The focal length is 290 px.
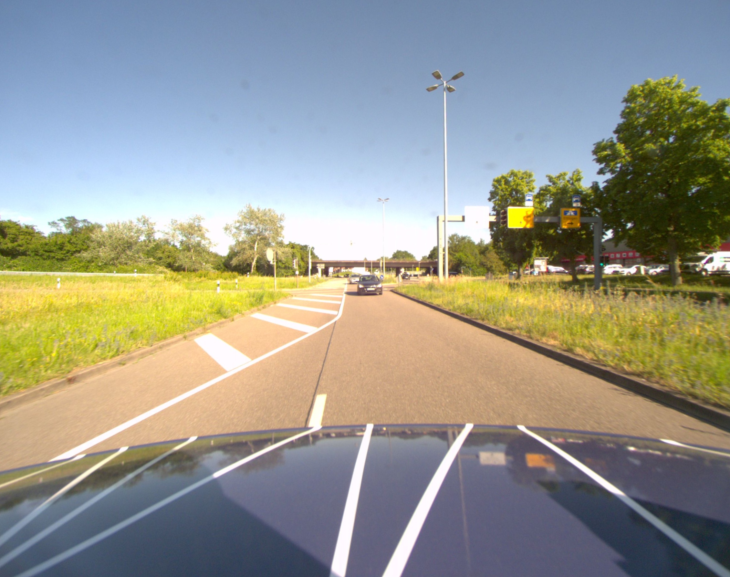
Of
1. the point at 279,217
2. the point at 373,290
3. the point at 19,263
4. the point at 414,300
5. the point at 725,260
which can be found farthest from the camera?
the point at 279,217

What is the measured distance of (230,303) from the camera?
530 inches

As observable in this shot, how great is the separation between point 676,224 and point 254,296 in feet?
101

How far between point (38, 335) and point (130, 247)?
5604 cm

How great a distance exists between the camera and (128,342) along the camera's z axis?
6487mm

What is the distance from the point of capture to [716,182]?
17915mm

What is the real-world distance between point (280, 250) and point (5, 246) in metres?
38.8

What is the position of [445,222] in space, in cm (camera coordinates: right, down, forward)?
(534, -436, 1921)

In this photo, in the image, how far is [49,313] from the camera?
9855 millimetres

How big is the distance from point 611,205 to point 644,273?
12793mm

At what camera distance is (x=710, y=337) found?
449 cm

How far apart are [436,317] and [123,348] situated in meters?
8.52

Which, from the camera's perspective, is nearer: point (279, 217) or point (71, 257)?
point (71, 257)

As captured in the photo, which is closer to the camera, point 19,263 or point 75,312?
point 75,312

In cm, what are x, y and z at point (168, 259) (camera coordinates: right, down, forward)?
(-4302, -640, 6502)

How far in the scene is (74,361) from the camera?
5.21m

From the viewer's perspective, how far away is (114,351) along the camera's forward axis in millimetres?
6084

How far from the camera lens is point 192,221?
2094 inches

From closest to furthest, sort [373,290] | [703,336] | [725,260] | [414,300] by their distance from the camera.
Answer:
[703,336] < [414,300] < [373,290] < [725,260]

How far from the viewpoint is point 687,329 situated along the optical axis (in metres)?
4.97

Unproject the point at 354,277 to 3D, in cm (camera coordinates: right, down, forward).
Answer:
(-152, -158, 4218)

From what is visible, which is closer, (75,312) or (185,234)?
(75,312)

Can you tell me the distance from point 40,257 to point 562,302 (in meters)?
61.8
